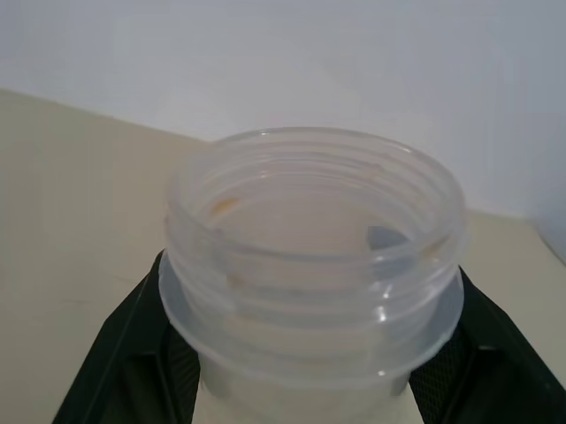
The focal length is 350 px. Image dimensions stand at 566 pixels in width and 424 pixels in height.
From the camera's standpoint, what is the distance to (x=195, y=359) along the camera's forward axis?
0.069 m

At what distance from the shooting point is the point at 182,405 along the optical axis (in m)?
0.067

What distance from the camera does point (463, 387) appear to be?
0.064 m

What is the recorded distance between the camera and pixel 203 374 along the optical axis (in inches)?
2.89

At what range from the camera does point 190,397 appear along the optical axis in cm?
7.1

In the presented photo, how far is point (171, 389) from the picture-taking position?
0.206 feet

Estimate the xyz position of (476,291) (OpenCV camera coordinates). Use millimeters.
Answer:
(40, 16, 71)

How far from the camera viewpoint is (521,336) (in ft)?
0.209

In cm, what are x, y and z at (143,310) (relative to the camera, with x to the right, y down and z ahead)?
(-2.5, 1.8, 6.5)

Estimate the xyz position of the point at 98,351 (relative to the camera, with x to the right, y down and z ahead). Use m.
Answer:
(-0.031, 0.024, 0.060)

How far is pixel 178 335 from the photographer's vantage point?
6.4 centimetres

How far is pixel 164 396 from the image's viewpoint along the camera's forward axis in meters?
0.063
